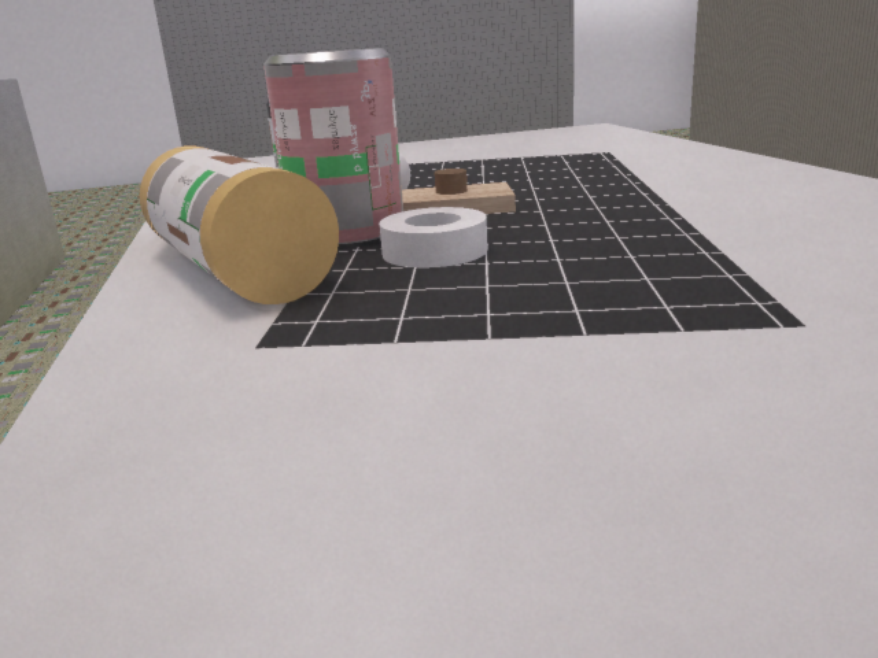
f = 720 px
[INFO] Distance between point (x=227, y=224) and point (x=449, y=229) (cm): 11.7
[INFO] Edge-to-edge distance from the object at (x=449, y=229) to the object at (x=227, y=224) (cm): 3.9
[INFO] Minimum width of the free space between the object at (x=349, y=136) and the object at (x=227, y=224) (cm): 1.3
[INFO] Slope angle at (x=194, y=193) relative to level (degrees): 50
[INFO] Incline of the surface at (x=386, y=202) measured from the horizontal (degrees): 90
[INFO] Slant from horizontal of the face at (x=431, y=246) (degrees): 90
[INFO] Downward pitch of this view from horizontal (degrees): 22
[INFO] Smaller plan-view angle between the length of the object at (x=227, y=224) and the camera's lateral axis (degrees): 57
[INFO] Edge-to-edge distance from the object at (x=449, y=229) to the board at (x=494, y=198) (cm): 5.5
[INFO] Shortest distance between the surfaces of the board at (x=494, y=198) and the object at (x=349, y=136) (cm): 1.0
